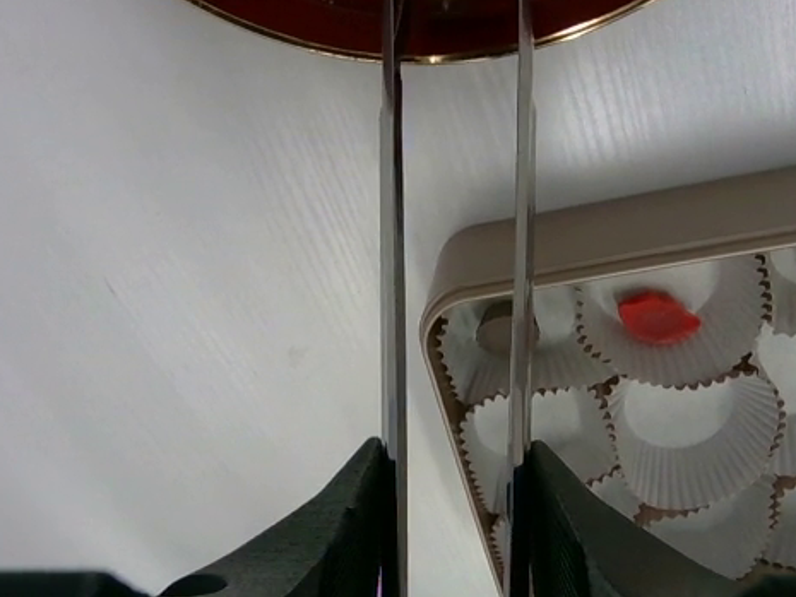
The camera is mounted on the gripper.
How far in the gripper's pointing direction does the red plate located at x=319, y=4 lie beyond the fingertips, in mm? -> 154 mm
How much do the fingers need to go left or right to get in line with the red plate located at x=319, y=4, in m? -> Left by 0.046 m
